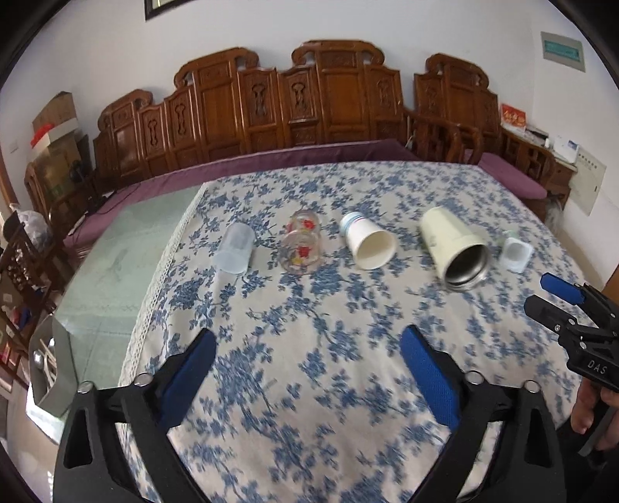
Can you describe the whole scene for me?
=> A table covered with a blue-and-white floral cloth holds a row of cups and containers, with black and blue gripper fingers reaching in from the bottom. Behind it are a carved wooden bench and a matching chair against a white wall. At the right edge, a hand is holding another black and blue gripper.
Which of the frosted plastic cup at [235, 250] and the carved wooden bench at [310, 116] is at the greater distance from the camera?
=> carved wooden bench
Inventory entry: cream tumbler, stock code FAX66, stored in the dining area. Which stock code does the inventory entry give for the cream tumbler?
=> Stock code FAX66
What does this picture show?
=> It shows several cups and containers lying on a table with a floral cloth, in front of a carved wooden bench, with black gripper fingers in the foreground.
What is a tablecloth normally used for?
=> It is used to cover and protect a table.
What's the distance from my viewpoint to the cream steel-lined tumbler at [453, 248] (cm)?
=> 27.9
which is nearer, point [253, 197] or the blue-flowered tablecloth at [310, 348]
=> blue-flowered tablecloth at [310, 348]
